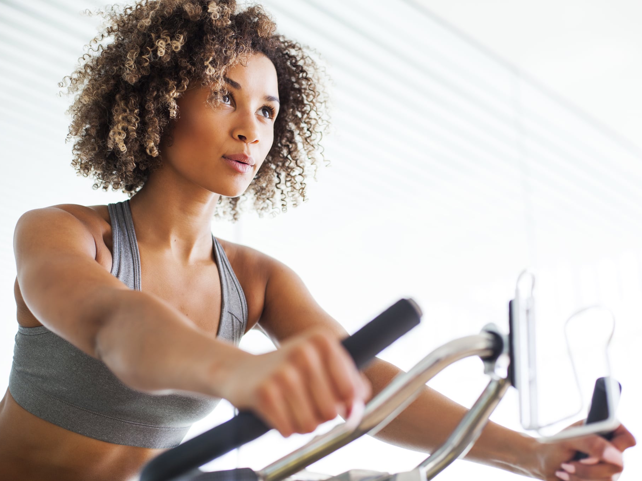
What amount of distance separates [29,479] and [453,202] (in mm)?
3482

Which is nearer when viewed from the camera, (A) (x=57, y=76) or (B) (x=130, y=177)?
(B) (x=130, y=177)

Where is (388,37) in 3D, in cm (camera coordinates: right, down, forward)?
(39, -118, 341)

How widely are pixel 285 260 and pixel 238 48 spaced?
2.55 meters

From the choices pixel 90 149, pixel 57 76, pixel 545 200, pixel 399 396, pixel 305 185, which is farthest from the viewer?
pixel 545 200

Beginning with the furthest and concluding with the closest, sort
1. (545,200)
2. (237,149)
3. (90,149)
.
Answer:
(545,200)
(90,149)
(237,149)

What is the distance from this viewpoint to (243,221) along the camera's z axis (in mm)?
3595

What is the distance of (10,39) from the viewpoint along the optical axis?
265 cm

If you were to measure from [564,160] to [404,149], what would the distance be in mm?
1425

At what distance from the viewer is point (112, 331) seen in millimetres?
618

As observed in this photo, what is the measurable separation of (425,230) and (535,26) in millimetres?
1516

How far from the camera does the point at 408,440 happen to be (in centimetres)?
112

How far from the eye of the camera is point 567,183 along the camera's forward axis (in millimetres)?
4480

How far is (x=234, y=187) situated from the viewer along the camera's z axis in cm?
121

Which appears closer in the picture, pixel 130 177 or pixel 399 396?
pixel 399 396

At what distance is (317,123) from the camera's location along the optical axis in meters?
1.77

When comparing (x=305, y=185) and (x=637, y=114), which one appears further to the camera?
(x=637, y=114)

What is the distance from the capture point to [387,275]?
420 centimetres

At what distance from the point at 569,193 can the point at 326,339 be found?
179 inches

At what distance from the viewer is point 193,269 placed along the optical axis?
1300 millimetres

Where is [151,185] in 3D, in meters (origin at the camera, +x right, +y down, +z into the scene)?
(-0.38, -0.12, 1.33)

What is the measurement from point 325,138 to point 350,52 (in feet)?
1.70

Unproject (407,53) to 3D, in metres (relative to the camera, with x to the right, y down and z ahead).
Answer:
(0.52, -1.12, 3.51)
